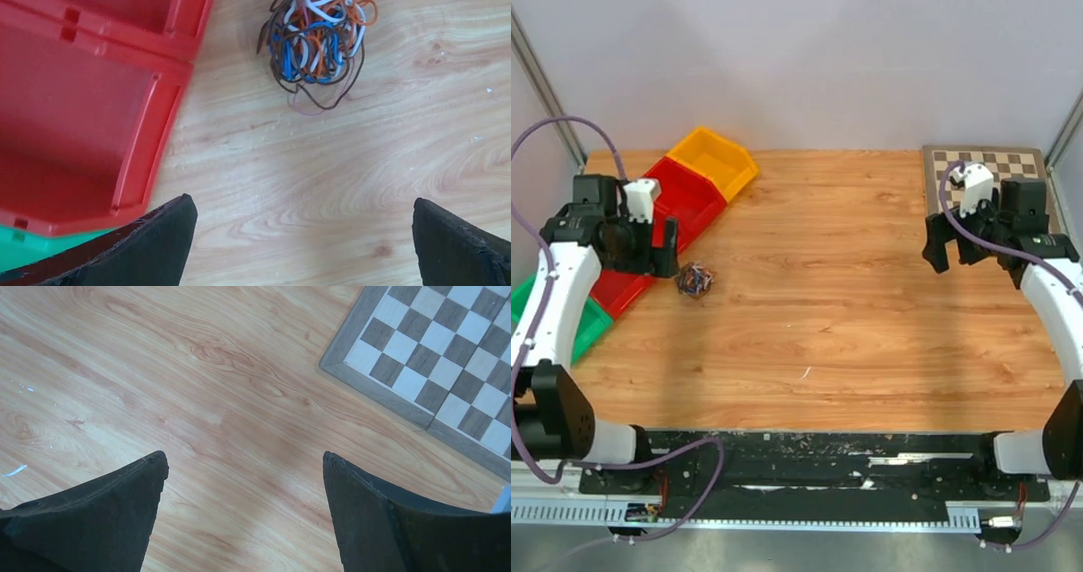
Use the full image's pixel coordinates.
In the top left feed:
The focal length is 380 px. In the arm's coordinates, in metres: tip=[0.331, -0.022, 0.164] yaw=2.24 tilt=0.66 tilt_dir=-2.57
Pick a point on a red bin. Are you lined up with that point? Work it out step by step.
Red bin: pixel (46, 96)
Spot straight below the gripper: (286, 136)
Offset right in the image ≈ -0.172 m
Offset up in the image ≈ 0.030 m
Image right, in the arm's axes = (cos(yaw), sin(yaw)) = (cos(2.24), sin(2.24)) = (-0.620, 0.784)
Image up, in the arm's axes = (-sin(yaw), cos(yaw)) = (-0.784, -0.620)
Move = offset right × image right + offset up × image up = -0.172 × (-0.620, 0.784) + 0.030 × (-0.784, -0.620) = (0.083, -0.153) m
Goal = tip + move = (0.331, -0.022) + (0.083, -0.153) = (0.414, -0.175) m
Distance to move = √(0.083² + (-0.153)²) = 0.174 m
Lined up (within 0.02 m)? 0.174 ≥ 0.02, so no
